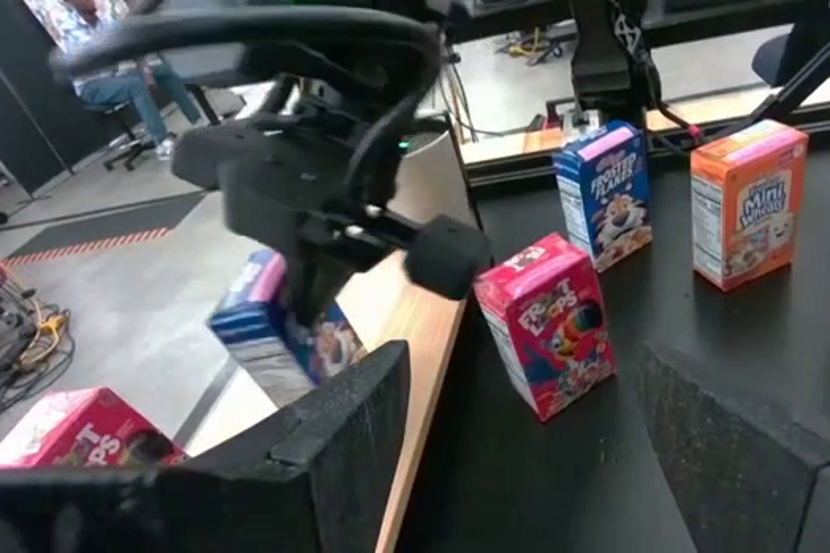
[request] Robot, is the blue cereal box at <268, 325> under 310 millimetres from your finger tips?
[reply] yes
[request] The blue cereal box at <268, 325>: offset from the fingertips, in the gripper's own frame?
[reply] left: 138 millimetres; down: 81 millimetres; forward: 183 millimetres
